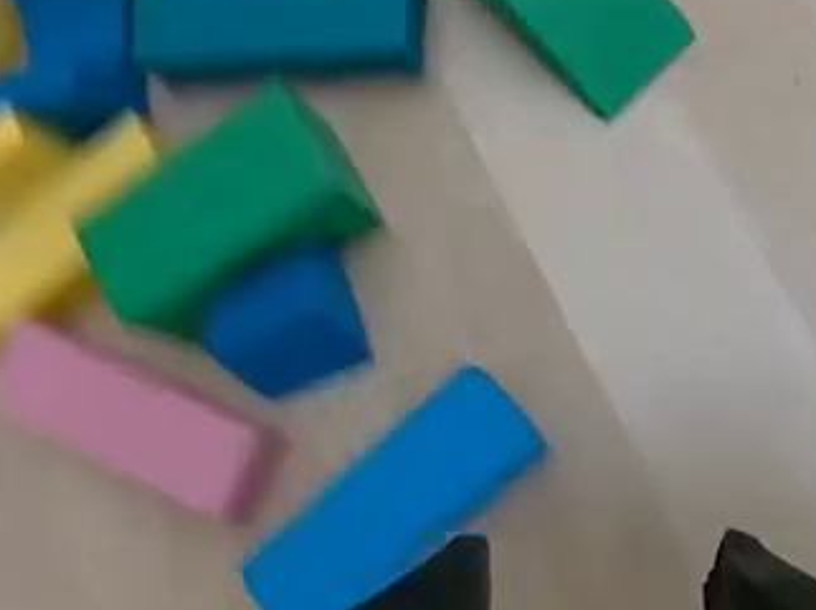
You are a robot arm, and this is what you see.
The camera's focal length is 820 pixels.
- In this image, how far are the gripper's fingertips from the blue block?
- 0.085m.
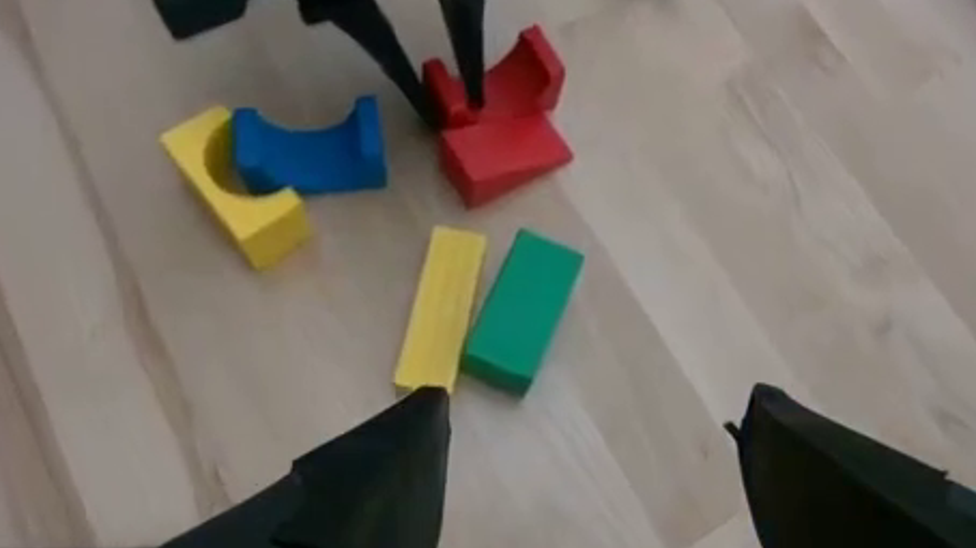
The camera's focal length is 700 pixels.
- In this image, how far are the gripper's fingertips from the long yellow block at [437, 304]?
- 0.188m.
